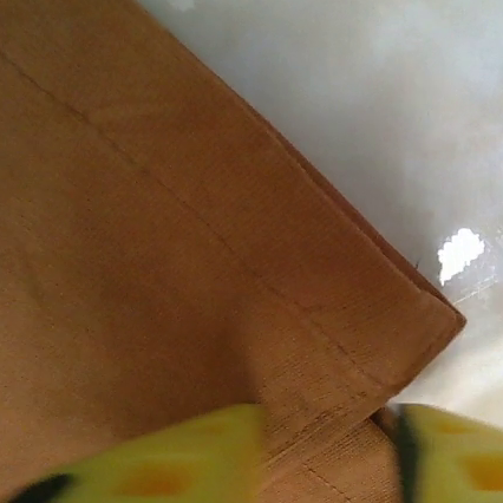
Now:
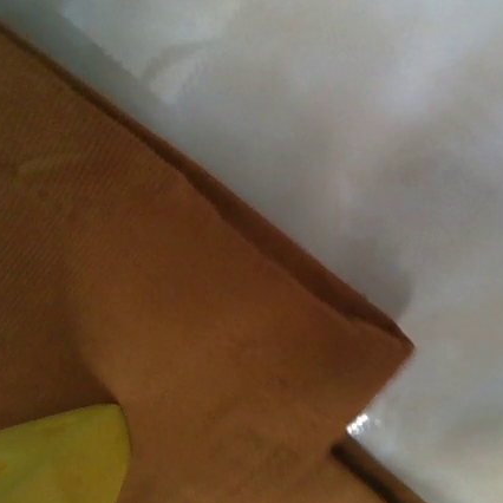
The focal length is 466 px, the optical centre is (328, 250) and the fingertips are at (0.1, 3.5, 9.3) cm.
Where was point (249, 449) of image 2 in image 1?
[295, 412]
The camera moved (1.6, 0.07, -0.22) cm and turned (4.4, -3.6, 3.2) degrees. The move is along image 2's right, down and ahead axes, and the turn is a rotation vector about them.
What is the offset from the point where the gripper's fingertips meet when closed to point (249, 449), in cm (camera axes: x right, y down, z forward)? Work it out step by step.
In image 1: (295, 412)
Lens distortion: small
Without the rotation = (295, 412) rotated by (-4.4, 3.6, -3.2) degrees = (334, 454)
Disparity in x = 334 - 249 = 85 px
Pixels from centre = 334 - 328 = 6 px
Depth = (focal length * move right - pixels from centre * move ahead) / disparity = (466 * 1.6 - 6 * (-0.22)) / 85 = (745.6 - (-1.32)) / 85 = 746.92 / 85 = 8.8 cm
Right of the camera = (x - centre x) * depth / focal length = (249 - 328) * 8.8 / 466 = -1.5 cm
Down from the camera = (y - centre y) * depth / focal length = (449 - 250) * 8.8 / 466 = 3.8 cm
Offset = (right, down, depth) - fingertips = (-1.5, 3.8, 8.8) - (0.1, 3.5, 9.3) = (-1.6, 0.3, -0.5) cm
Between the fingers? yes
